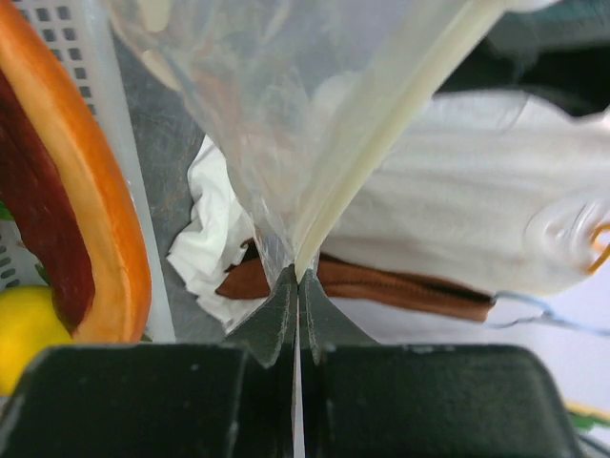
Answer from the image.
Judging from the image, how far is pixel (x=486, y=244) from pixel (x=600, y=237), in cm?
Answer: 12.4 cm
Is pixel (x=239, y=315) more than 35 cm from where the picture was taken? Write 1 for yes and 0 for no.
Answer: 1
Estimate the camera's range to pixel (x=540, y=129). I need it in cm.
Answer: 33.4 cm
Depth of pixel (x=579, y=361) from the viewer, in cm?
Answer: 57.2 cm
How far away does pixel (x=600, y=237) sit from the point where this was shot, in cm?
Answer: 43.6 cm
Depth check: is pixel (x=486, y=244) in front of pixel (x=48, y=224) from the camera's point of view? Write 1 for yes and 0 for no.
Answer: 0
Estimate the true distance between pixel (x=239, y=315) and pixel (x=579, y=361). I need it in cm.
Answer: 52.9 cm
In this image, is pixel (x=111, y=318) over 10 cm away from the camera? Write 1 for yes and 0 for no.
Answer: 1
